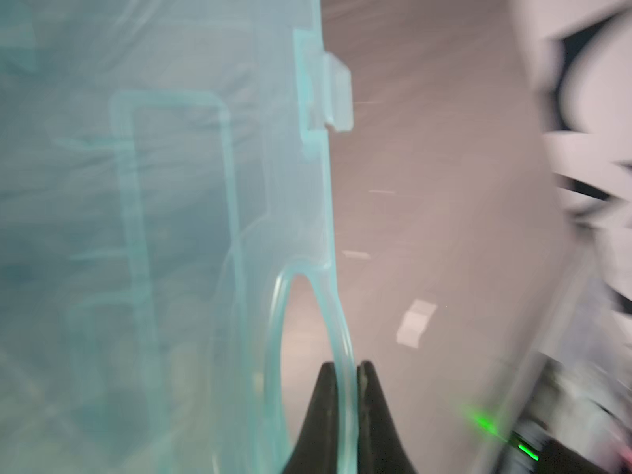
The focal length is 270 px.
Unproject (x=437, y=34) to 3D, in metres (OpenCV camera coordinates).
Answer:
(0.099, -0.155, 0.205)

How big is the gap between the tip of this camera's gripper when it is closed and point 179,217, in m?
0.091

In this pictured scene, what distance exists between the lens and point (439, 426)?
214 millimetres

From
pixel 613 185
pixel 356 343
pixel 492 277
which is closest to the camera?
pixel 356 343

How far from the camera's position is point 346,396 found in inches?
3.06

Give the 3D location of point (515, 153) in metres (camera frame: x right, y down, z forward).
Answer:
(0.221, -0.087, 0.274)

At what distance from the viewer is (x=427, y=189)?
20.3 cm

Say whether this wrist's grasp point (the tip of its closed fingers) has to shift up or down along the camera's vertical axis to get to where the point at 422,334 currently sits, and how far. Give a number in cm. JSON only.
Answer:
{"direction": "down", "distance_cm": 2.3}

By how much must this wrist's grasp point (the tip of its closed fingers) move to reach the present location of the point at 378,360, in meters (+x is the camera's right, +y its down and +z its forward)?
(0.035, 0.031, 0.086)

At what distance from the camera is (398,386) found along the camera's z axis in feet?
0.628

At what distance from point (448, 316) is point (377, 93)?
0.176m

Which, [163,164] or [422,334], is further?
[422,334]

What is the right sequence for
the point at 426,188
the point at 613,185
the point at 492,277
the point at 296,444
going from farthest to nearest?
1. the point at 613,185
2. the point at 492,277
3. the point at 426,188
4. the point at 296,444

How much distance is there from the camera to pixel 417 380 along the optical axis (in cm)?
20.1

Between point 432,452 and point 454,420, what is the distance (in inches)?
1.29

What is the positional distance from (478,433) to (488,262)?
15.1 cm

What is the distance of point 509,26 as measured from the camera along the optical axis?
26.7 cm

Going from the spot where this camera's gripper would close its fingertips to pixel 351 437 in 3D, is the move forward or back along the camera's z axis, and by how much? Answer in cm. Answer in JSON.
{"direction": "back", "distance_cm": 3.1}

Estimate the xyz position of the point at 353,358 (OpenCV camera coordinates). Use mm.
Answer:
(25, 72, 169)

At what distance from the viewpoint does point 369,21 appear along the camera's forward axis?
171 mm

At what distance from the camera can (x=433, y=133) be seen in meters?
0.205

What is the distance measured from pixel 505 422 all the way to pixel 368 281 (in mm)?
226

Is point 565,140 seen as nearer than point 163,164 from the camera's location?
No

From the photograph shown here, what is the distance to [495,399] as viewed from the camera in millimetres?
256

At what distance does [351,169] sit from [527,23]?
0.330 meters

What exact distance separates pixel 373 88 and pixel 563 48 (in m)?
0.300

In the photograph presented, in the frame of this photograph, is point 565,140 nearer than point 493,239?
No
